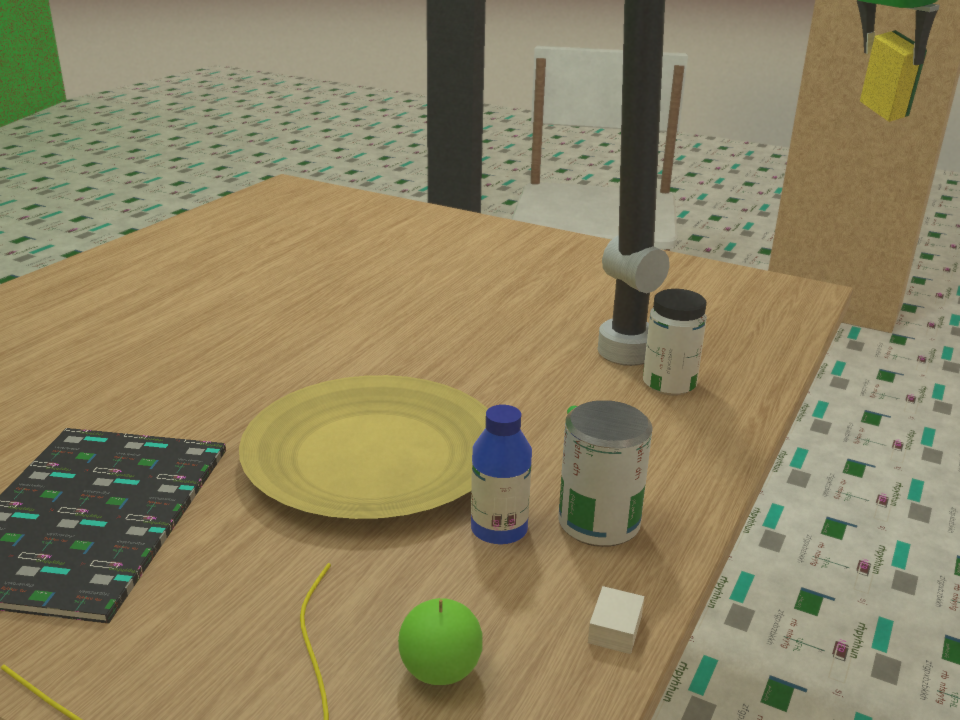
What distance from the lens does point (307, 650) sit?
0.72 metres

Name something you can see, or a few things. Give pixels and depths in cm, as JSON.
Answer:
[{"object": "book", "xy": [94, 519], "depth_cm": 84.1}, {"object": "can", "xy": [604, 472], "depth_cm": 79.6}]

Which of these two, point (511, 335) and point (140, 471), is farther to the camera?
point (511, 335)

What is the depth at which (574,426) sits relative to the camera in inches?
31.66

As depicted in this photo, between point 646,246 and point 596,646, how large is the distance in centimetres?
50.0

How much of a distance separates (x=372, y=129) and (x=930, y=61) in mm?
3095

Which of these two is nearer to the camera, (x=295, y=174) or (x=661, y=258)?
(x=661, y=258)

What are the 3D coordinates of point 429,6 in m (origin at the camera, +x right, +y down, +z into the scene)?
(-0.165, -1.155, 3.122)

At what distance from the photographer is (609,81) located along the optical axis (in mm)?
2664

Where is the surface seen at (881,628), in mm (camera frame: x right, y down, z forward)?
(784, 524, 1865)

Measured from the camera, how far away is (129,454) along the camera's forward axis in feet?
3.06

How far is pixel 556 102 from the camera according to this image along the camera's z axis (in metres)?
2.71

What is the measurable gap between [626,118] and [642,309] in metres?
0.23

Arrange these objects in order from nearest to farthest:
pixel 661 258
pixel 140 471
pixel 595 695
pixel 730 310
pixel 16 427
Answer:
pixel 595 695 → pixel 140 471 → pixel 16 427 → pixel 661 258 → pixel 730 310

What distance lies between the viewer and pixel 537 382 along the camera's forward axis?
109.6 cm

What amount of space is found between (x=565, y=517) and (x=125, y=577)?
371 millimetres

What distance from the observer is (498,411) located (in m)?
0.81

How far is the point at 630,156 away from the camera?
3.368ft
